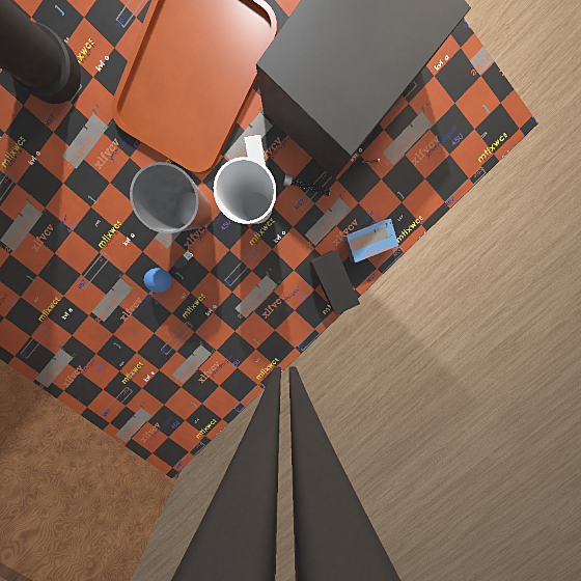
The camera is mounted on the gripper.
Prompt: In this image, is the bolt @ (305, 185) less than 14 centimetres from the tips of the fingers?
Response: Nope.

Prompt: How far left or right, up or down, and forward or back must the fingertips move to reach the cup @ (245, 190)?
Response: 6.0 centimetres left / 15.8 centimetres up / 25.5 centimetres forward.

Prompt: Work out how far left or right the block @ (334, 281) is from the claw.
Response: 8.0 centimetres right.

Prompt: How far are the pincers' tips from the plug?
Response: ~32.4 centimetres.

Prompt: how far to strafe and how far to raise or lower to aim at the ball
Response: 20.0 centimetres left / 2.2 centimetres up.

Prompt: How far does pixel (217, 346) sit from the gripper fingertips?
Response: ~32.9 centimetres.

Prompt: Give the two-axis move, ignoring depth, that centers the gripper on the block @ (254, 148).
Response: 4.5 centimetres left / 22.1 centimetres up.

